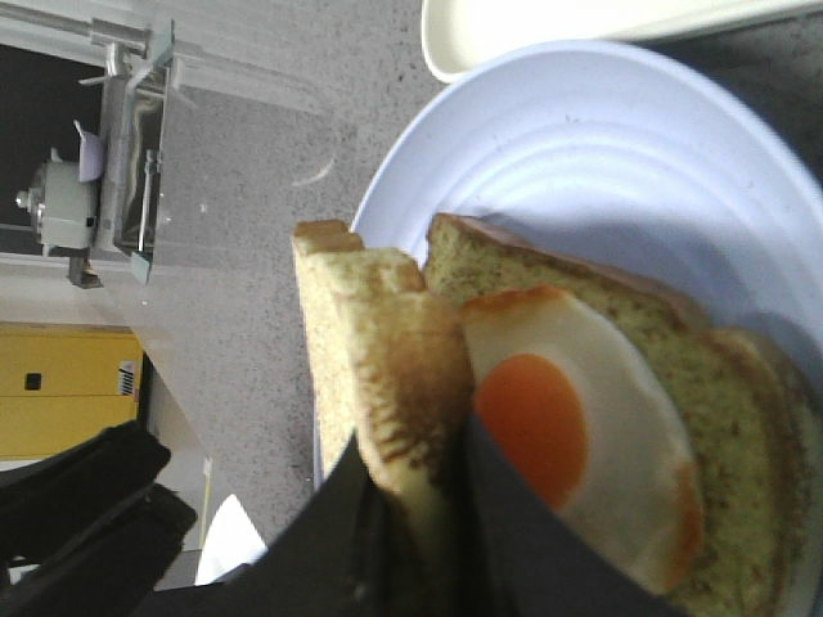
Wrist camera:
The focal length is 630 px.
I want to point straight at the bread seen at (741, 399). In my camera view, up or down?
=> Up
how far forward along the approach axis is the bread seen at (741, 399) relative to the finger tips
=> 0.7 centimeters
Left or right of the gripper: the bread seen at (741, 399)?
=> Right
